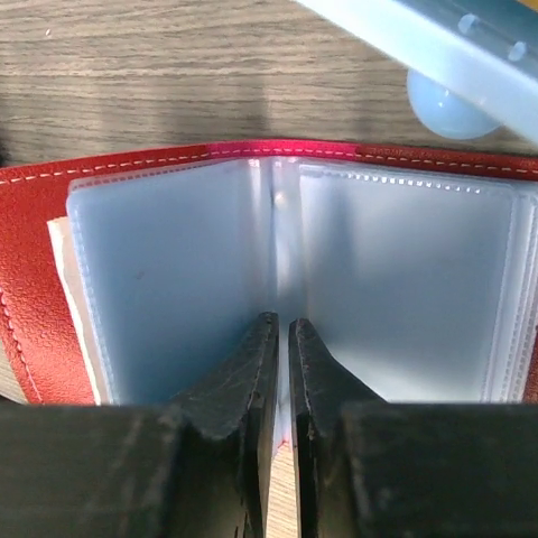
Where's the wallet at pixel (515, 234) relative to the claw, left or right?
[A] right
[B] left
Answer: A
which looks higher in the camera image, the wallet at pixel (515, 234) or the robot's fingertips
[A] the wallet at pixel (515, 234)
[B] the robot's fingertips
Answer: A
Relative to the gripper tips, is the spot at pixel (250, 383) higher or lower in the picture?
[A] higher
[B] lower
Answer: B
